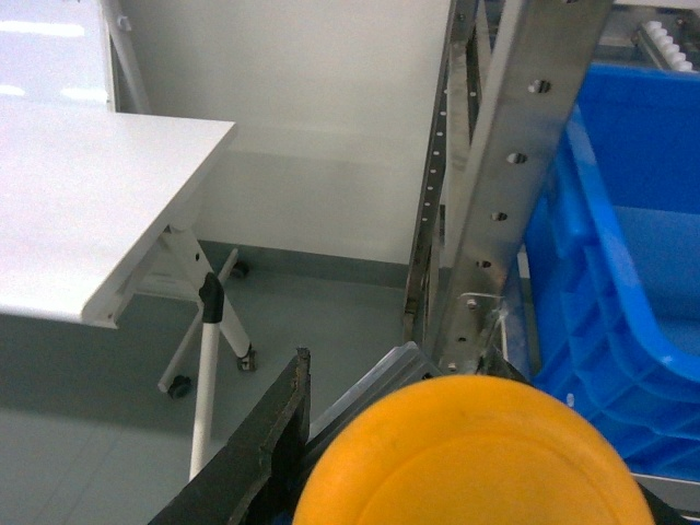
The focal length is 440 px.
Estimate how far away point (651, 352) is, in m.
0.221
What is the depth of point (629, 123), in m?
0.451
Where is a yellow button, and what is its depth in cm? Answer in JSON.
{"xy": [465, 448], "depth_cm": 6.3}
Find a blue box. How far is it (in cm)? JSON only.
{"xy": [614, 234], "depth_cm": 27.2}
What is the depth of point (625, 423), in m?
0.278
